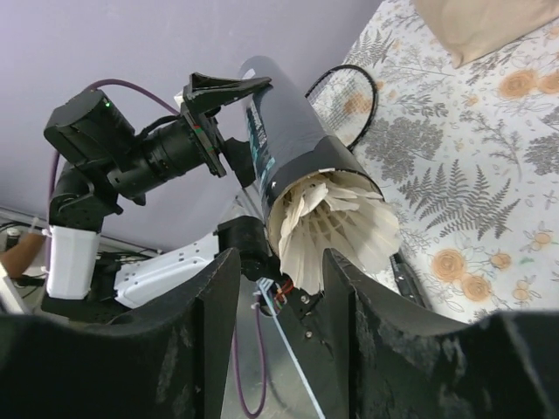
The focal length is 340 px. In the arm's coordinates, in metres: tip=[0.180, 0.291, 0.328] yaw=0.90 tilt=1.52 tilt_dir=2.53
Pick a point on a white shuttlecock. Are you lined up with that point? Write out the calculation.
White shuttlecock: pixel (333, 209)
Going straight down, the gripper lands at: (532, 359)
Error right in the picture ≈ 0.011 m, after correcting for the viewing angle (in raw pixels, the point is left of the landing spot)
Error up in the picture ≈ 0.032 m
Picture right, in the arm's axes = (cos(yaw), sin(yaw)) = (cos(0.90), sin(0.90)) = (0.622, 0.783)
Picture up, in the arm's axes = (-sin(yaw), cos(yaw)) = (-0.783, 0.622)
Move = error right * picture right + error up * picture up = 0.011 * (0.622, 0.783) + 0.032 * (-0.783, 0.622) = (-0.018, 0.029) m
Goal = tip + move = (0.180, 0.291) + (-0.018, 0.029) = (0.162, 0.320) m
Distance to move = sqrt((-0.018)^2 + 0.029^2) = 0.034 m
Lined up (within 0.02 m)? 0.034 >= 0.02, so no
